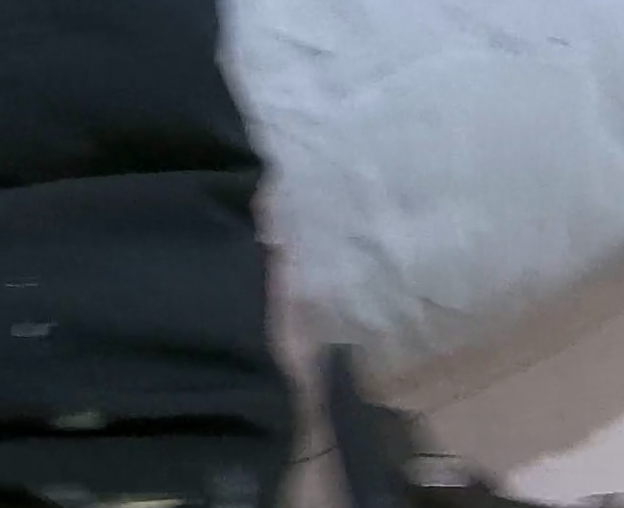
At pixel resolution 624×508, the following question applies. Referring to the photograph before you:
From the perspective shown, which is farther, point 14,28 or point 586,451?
point 586,451

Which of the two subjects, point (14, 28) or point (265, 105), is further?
point (265, 105)

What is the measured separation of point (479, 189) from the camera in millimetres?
151

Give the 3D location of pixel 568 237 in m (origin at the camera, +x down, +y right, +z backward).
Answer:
(-0.004, 0.078, -0.166)

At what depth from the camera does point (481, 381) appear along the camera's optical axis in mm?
628

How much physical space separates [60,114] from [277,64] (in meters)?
0.058

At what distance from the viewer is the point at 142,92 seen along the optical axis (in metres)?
0.107

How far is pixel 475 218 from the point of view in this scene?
0.152 metres

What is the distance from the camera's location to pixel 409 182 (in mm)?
145

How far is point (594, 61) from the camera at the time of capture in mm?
164

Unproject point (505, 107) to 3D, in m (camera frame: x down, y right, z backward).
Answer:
(-0.039, 0.054, -0.153)

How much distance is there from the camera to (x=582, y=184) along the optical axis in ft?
0.536

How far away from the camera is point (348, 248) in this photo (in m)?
0.142

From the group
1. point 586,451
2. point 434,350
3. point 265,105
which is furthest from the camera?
point 586,451

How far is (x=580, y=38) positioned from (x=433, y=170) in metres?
0.074

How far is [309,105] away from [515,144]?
0.196 ft

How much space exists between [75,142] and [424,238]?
87 millimetres
